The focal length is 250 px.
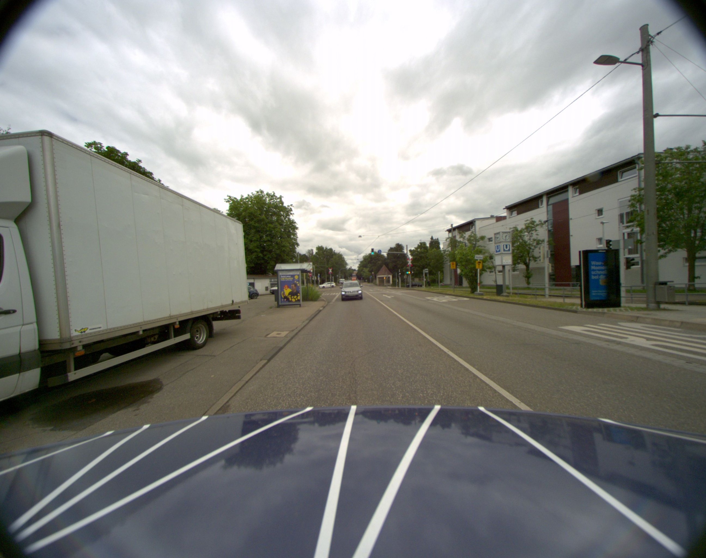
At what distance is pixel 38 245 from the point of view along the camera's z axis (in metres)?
2.88

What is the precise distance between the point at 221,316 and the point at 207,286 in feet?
3.14

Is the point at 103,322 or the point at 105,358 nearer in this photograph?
the point at 103,322

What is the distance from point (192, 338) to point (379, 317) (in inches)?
293

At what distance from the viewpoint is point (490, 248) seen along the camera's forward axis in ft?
124

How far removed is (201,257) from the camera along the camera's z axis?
577cm

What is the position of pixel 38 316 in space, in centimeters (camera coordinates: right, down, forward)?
(-371, 41, 291)

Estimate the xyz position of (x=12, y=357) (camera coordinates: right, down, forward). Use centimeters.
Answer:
(-368, 82, 267)

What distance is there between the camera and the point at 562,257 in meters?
26.6

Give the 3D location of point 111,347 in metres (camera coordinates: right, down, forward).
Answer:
(-3.46, 0.94, 3.53)

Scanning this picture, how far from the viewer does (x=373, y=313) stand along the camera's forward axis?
41.9 feet

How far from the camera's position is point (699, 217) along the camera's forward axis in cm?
1739

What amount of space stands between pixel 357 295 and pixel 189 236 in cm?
1665

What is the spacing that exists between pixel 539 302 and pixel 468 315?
20.8 feet

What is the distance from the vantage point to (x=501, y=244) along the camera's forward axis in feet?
56.1

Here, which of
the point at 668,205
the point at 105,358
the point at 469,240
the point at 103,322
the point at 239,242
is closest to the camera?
the point at 103,322

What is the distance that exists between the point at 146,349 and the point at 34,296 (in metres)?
2.29

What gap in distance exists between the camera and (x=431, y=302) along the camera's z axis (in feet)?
61.7

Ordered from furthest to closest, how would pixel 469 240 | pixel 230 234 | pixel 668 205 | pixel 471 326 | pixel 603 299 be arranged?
pixel 469 240 > pixel 668 205 > pixel 603 299 > pixel 471 326 > pixel 230 234

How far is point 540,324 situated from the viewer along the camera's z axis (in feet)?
29.1

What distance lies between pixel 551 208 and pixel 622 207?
699 centimetres

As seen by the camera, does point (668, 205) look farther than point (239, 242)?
Yes

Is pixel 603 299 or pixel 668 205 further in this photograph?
pixel 668 205
